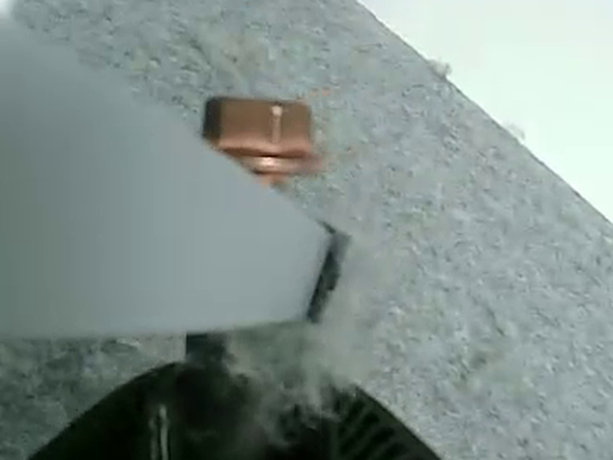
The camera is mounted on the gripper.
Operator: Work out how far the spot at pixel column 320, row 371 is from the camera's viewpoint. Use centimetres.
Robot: 12.3 centimetres
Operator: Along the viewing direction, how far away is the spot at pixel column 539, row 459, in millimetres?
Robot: 282 millimetres
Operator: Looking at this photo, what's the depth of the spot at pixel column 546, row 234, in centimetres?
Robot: 40.3 centimetres
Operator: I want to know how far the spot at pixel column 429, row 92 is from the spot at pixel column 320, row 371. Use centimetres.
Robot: 35.7 centimetres
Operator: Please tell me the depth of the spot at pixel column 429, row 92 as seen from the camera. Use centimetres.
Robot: 45.6 centimetres
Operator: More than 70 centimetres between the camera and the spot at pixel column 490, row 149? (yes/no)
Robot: no
